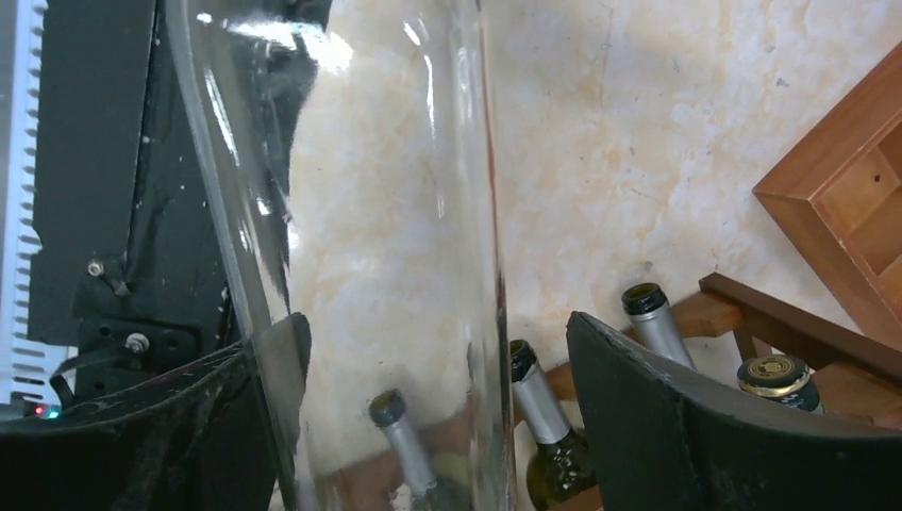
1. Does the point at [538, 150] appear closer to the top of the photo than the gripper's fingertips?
Yes
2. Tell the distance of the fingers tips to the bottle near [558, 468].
Approx. 21.9 cm
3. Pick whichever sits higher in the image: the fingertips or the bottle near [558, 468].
The fingertips
